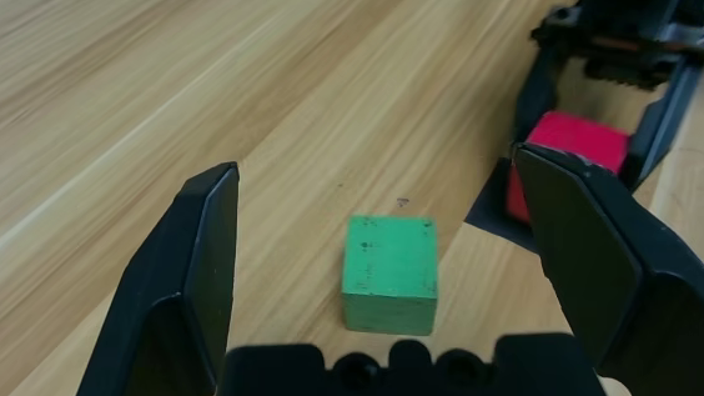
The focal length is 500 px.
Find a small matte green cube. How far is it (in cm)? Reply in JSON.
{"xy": [390, 250], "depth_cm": 22.7}
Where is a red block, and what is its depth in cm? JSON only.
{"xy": [559, 131], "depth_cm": 24.3}
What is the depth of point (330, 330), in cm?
24.1
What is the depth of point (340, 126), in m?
0.334
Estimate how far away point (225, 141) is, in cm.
33.1
